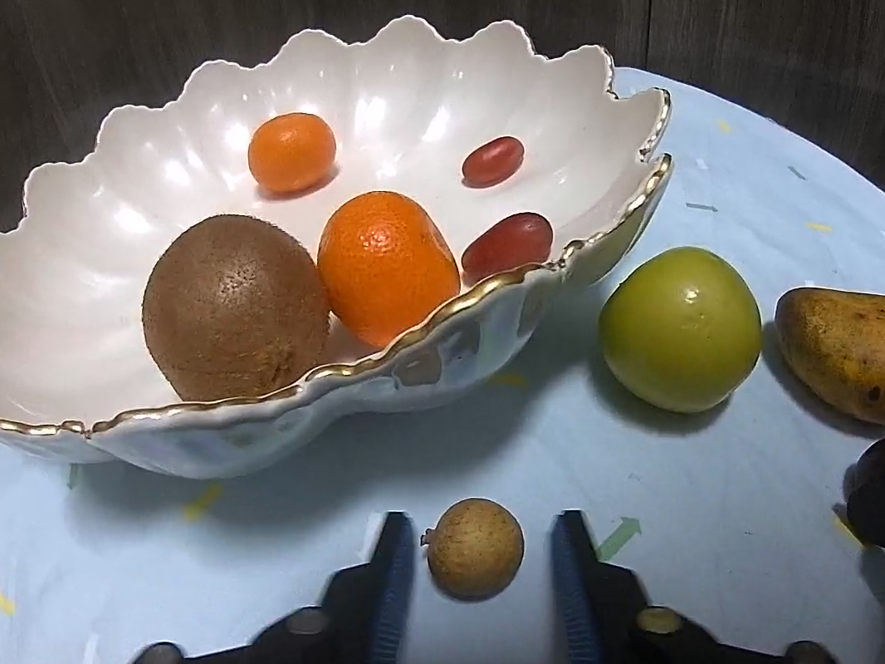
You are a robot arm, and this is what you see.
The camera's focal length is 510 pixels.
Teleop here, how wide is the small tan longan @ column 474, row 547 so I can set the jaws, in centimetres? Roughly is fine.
Just about 2 centimetres.
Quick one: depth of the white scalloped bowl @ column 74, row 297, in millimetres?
Looks like 166 millimetres.
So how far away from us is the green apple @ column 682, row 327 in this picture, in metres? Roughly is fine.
Somewhere near 0.12 metres.
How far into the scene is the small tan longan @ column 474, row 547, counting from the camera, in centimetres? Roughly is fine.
11 centimetres.
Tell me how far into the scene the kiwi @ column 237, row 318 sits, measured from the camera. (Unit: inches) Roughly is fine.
I'd estimate 4 inches.
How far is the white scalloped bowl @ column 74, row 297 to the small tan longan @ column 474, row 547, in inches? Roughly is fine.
The distance is about 8 inches.
